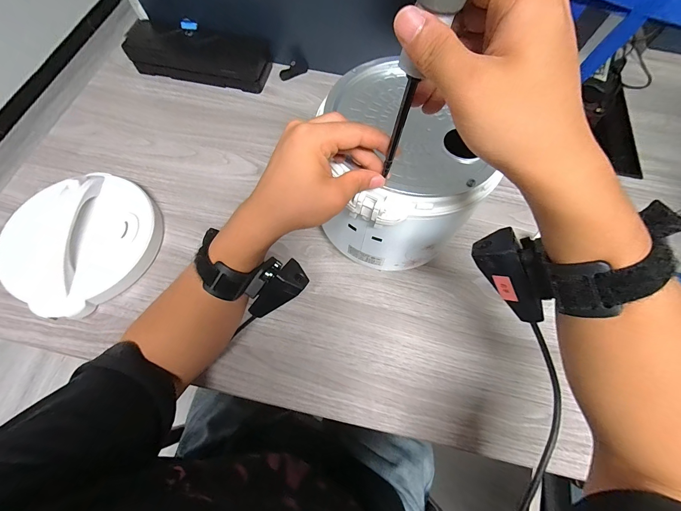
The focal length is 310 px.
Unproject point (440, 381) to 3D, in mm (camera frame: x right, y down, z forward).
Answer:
(127, 160, 397)

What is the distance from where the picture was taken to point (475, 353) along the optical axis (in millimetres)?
412

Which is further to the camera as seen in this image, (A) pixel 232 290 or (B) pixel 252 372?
(B) pixel 252 372

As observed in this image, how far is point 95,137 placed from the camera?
0.53 meters

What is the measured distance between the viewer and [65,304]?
394 millimetres

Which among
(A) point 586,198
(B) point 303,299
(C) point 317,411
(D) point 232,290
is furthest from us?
(B) point 303,299

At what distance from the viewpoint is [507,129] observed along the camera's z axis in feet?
0.49

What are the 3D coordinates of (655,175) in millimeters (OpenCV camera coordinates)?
(544, -138, 538)

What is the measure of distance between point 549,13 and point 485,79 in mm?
35

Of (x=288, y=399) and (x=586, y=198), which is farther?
(x=288, y=399)

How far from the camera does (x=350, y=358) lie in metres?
0.41

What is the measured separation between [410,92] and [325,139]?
0.211ft

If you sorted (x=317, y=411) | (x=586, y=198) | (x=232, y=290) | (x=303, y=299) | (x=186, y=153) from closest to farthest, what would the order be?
(x=586, y=198) → (x=232, y=290) → (x=317, y=411) → (x=303, y=299) → (x=186, y=153)

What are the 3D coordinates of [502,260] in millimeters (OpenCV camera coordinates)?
(112, 4, 217)

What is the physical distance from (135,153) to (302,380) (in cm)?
45.6

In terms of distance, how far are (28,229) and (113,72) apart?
0.35 metres

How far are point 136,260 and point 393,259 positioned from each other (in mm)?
339

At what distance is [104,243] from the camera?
0.42 meters

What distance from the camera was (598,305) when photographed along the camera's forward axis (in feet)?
0.57

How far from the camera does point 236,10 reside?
1.824 feet

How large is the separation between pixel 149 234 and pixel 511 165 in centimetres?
44.6

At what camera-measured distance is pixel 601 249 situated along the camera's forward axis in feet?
0.54

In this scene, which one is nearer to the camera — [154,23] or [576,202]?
[576,202]
